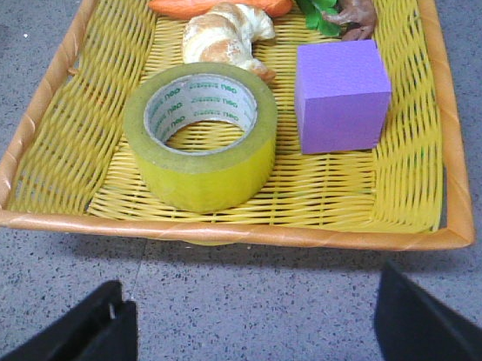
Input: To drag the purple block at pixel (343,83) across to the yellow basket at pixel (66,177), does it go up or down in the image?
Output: down
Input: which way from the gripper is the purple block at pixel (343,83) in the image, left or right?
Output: right
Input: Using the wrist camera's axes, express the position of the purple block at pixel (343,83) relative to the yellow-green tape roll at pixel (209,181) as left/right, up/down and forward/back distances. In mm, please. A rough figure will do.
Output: 93mm to the right, 70mm up, 18mm forward
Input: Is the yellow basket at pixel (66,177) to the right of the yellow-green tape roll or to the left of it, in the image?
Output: left
